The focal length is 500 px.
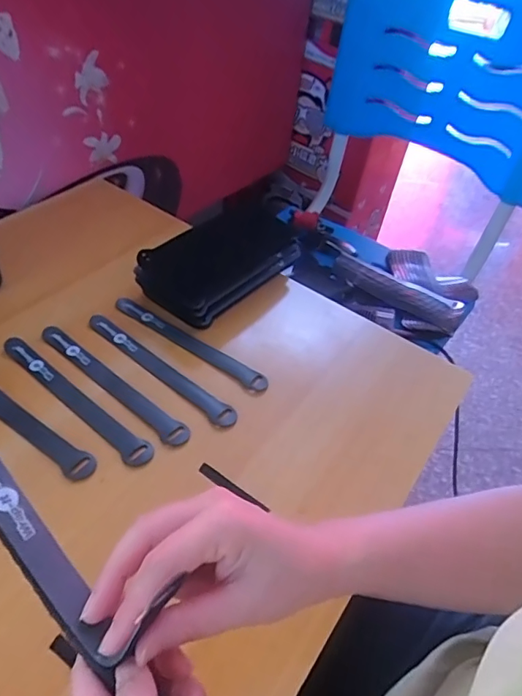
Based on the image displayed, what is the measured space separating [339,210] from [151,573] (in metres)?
1.235

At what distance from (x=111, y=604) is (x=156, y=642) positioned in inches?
1.16

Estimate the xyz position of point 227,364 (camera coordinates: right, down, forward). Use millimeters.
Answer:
(-35, 18, 528)

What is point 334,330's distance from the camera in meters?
0.620

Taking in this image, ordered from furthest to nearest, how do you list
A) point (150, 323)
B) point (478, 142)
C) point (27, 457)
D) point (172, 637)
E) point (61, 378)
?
1. point (478, 142)
2. point (150, 323)
3. point (61, 378)
4. point (27, 457)
5. point (172, 637)

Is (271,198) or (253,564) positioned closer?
(253,564)

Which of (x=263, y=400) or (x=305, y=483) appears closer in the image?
(x=305, y=483)

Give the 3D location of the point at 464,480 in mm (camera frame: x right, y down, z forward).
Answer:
(457, 298, 1114)

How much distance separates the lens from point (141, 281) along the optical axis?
562 millimetres

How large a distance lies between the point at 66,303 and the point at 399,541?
440mm

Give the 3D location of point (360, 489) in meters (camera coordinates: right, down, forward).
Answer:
(0.090, 0.129, 0.452)

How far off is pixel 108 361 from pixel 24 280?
18.9 cm

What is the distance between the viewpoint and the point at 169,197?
3.250 feet

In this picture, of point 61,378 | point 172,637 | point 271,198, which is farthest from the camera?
point 271,198

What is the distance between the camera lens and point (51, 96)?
74.4 centimetres

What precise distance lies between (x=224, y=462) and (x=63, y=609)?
0.213m

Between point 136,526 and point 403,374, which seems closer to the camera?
point 136,526

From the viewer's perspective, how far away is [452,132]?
1.089m

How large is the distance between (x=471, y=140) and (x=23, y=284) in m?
0.938

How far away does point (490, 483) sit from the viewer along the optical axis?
3.765 ft

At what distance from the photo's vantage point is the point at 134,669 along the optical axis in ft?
0.738

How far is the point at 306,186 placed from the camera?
1.394m

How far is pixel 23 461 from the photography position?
42.7 centimetres
